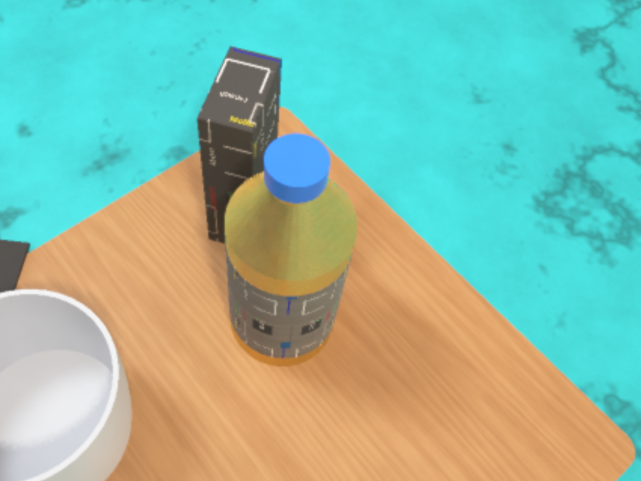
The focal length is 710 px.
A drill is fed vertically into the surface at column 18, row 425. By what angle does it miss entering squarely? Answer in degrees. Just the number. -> 0
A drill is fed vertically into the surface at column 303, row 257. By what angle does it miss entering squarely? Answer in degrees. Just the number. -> 58
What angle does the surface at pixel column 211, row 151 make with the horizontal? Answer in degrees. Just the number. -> 90
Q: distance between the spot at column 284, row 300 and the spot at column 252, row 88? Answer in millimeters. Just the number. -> 121
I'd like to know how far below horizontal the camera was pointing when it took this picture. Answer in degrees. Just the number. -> 60
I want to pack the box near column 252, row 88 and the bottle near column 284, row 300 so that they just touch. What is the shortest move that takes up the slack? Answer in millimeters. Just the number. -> 19
